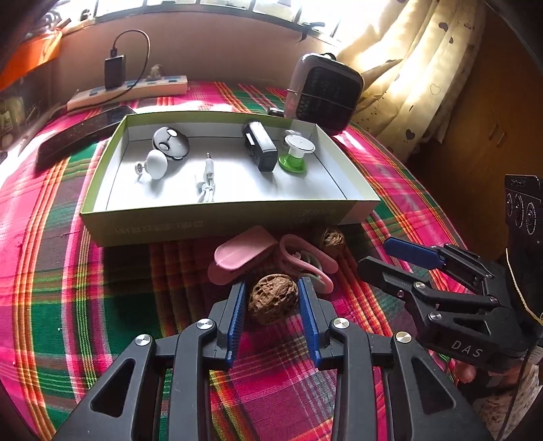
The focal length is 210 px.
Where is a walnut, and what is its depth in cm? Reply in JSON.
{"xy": [273, 299], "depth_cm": 10.3}
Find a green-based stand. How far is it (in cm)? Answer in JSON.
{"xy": [294, 154], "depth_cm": 21.6}
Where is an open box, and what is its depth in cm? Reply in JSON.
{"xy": [221, 224], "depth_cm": 13.6}
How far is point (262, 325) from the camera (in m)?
0.119
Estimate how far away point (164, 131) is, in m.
0.171
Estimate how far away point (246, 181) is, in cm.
19.2
